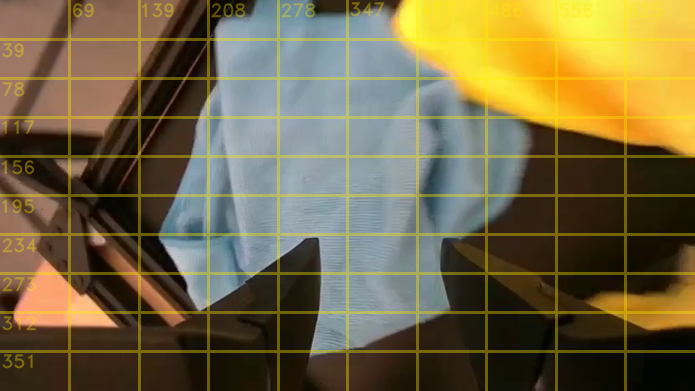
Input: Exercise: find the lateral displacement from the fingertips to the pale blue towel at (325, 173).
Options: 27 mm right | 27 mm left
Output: 27 mm left
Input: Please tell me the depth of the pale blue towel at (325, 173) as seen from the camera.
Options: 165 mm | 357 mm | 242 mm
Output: 242 mm
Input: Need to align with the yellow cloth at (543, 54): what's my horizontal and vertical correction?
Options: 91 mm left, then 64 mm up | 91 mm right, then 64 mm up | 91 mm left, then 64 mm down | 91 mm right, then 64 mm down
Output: 91 mm right, then 64 mm up
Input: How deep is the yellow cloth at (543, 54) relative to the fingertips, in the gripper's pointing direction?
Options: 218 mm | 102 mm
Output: 102 mm
